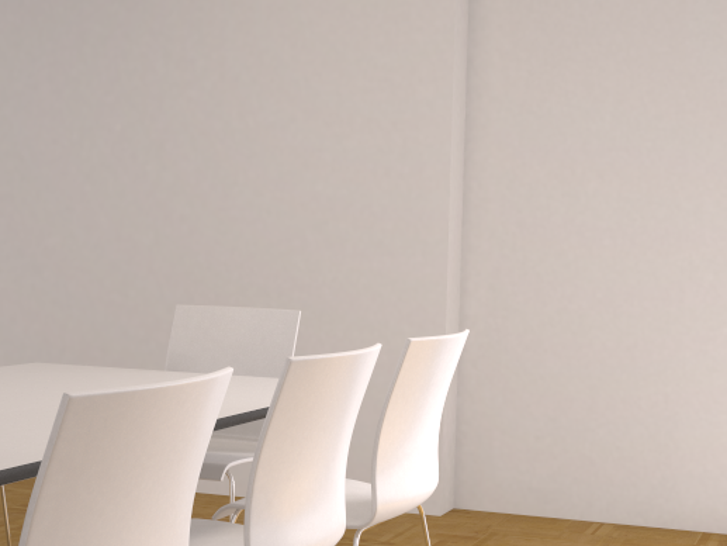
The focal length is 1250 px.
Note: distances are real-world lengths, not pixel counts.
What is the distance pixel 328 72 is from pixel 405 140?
471 millimetres

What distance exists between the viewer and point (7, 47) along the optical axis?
6.17 m

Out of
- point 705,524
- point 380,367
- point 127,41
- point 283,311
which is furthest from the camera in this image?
point 127,41

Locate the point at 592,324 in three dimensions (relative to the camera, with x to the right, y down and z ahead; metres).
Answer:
(0.98, 0.22, 5.27)

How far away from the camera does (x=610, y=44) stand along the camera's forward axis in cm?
523

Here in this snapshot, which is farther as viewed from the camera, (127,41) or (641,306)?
(127,41)

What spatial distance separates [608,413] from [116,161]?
255 centimetres

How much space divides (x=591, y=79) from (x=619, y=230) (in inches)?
25.6

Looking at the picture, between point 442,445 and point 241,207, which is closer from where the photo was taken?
point 442,445

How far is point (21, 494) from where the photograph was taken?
5.70 metres

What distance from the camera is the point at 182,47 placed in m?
5.81

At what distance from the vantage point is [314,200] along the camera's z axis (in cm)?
556

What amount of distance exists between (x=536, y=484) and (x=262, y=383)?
6.39 feet

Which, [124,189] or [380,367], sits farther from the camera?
[124,189]

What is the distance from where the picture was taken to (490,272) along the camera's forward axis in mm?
5441

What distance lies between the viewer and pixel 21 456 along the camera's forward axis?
2.45 metres

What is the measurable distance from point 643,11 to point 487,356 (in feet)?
5.29

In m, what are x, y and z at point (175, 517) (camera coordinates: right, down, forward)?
(-0.32, 0.42, 2.16)

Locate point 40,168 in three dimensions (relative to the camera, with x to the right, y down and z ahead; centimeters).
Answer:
(-152, -49, 611)

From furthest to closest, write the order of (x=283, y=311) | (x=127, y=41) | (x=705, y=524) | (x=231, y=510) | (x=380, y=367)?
(x=127, y=41), (x=380, y=367), (x=705, y=524), (x=283, y=311), (x=231, y=510)

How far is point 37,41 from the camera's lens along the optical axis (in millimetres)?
6105

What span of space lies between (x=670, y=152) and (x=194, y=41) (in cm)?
220

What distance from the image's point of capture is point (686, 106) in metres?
5.11
